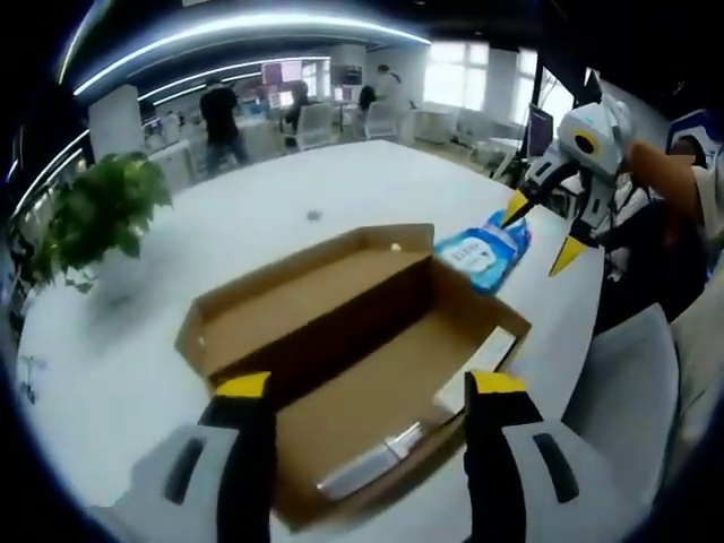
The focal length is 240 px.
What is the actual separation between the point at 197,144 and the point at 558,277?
3250 mm

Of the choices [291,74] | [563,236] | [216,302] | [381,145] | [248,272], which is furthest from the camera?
[291,74]

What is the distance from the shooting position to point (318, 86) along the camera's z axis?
277.9 cm

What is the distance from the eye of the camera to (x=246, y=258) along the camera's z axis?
1.346 ft

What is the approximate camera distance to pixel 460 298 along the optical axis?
0.281m

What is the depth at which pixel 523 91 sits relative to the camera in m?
2.810

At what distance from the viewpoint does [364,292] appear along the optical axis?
0.244 metres

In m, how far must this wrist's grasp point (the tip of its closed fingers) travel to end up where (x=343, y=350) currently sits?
0.152

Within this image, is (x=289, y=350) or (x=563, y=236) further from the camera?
(x=563, y=236)

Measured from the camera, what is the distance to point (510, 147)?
179.1cm

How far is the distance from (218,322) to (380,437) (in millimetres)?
244

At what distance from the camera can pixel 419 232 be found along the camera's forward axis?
0.316m

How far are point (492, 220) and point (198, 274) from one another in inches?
23.94

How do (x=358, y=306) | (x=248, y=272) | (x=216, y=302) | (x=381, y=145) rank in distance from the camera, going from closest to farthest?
1. (x=358, y=306)
2. (x=216, y=302)
3. (x=248, y=272)
4. (x=381, y=145)

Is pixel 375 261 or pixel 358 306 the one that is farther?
pixel 375 261

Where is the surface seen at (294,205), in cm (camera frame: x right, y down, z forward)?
(-19.1, -16.1, 56.6)

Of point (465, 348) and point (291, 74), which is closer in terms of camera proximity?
point (465, 348)

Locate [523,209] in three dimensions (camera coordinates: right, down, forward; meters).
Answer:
(0.169, -0.066, 0.220)

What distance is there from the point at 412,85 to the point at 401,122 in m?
1.696

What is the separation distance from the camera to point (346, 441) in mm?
199

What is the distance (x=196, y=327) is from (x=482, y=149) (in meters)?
2.766

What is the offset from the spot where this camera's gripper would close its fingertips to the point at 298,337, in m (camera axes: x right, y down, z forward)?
(-0.066, 0.014, 0.087)

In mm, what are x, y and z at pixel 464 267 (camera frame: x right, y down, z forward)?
(146, -3, 354)

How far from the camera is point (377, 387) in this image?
9.78 inches

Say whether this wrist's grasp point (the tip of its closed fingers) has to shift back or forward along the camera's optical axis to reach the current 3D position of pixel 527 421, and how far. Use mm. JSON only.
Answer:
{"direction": "back", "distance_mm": 66}

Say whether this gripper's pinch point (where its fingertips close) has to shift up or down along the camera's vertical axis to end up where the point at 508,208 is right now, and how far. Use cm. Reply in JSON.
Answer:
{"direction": "up", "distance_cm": 11.8}

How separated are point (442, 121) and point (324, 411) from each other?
5.139 meters
